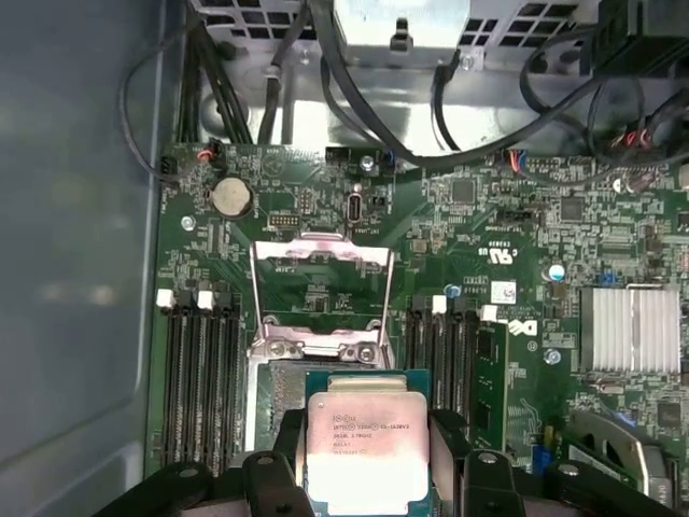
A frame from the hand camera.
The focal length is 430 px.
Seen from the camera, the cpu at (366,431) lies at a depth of 15.2 centimetres.
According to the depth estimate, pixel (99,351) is 18.3 centimetres from the camera.
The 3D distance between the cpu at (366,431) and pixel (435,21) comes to 14.7 centimetres.
